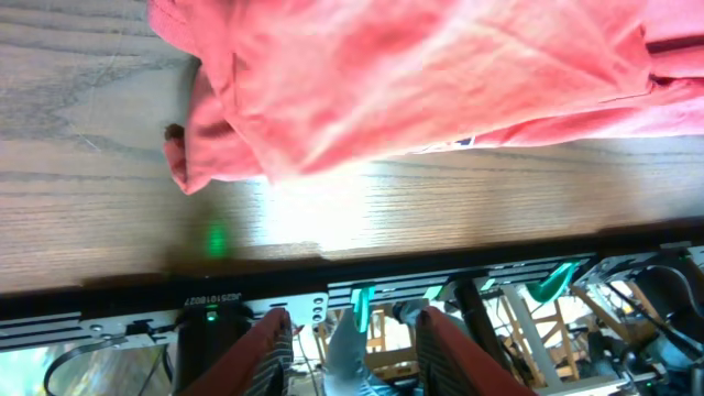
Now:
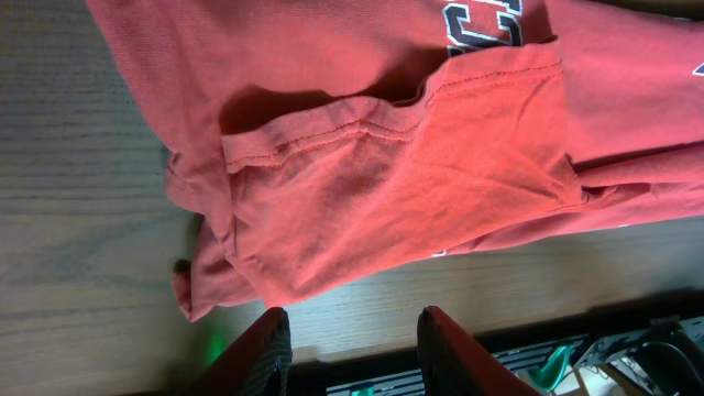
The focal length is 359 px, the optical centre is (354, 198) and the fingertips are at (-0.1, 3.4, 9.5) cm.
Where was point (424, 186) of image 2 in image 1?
[464, 52]
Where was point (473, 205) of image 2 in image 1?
[516, 83]
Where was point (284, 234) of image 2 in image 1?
[293, 93]
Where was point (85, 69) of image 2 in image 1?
out of view
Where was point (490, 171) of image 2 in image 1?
[545, 39]
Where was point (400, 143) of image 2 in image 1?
out of view
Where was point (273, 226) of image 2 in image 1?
[281, 77]
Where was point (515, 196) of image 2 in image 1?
[567, 77]
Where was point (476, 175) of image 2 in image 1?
[528, 43]
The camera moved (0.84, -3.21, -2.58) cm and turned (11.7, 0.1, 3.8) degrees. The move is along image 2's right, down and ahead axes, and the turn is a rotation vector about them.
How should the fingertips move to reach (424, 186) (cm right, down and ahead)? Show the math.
Match in image 1: (464, 52)
Lens distortion: small
Corrected for the turn = (464, 52) rotated by (-11.7, -0.1, -3.8) degrees = (450, 126)
Parallax in y = 126 − 186 = -60 px
Pixels from centre = 126 − 198 = -72 px
Depth = (focal length × move down − pixels from centre × move ahead) ÷ parallax = (359 × (-3.21) − (-72) × (-2.58)) ÷ (-60) = (-1152.39 − 185.76) ÷ (-60) = -1338.15 ÷ (-60) = 22.3 cm
Right of the camera = (x − centre x) × depth ÷ focal length = (424 − 354) × 22.3 ÷ 359 = 4.3 cm
Down from the camera = (y − centre y) × depth ÷ focal length = (186 − 198) × 22.3 ÷ 359 = -0.7 cm
Offset = (right, down, depth) − fingertips = (4.3, -0.7, 22.3) − (-0.1, 3.4, 9.5) = (4.4, -4.1, 12.8) cm
If I closed now, would that point be between the fingertips? no
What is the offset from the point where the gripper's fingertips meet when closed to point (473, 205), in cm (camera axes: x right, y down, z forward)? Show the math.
Match in image 1: (516, 83)
Lens distortion: small
Corrected for the turn = (516, 83) rotated by (-11.7, -0.1, -3.8) degrees = (503, 150)
Parallax in y = 150 − 205 = -55 px
Pixels from centre = 150 − 198 = -48 px
Depth = (focal length × move down − pixels from centre × move ahead) ÷ parallax = (359 × (-3.21) − (-48) × (-2.58)) ÷ (-55) = (-1152.39 − 123.84) ÷ (-55) = -1276.23 ÷ (-55) = 23.2 cm
Right of the camera = (x − centre x) × depth ÷ focal length = (473 − 354) × 23.2 ÷ 359 = 7.7 cm
Down from the camera = (y − centre y) × depth ÷ focal length = (205 − 198) × 23.2 ÷ 359 = 0.5 cm
Offset = (right, down, depth) − fingertips = (7.7, 0.5, 23.2) − (-0.1, 3.4, 9.5) = (7.8, -2.9, 13.7) cm
If I closed now, would that point be between the fingertips? no
